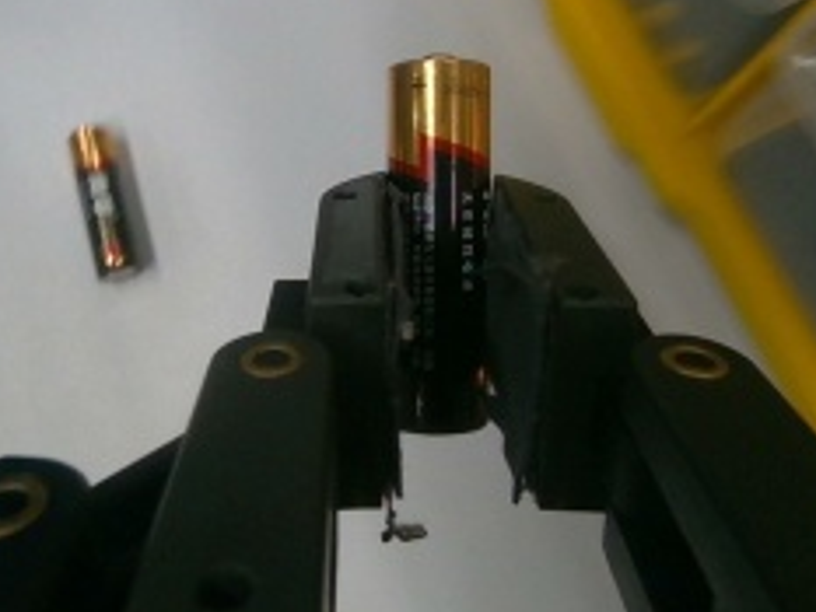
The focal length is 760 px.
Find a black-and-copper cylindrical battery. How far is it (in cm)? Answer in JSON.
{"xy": [439, 85], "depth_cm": 9.8}
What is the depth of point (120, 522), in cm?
6.3
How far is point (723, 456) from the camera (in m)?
0.06
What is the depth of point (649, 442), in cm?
6.5
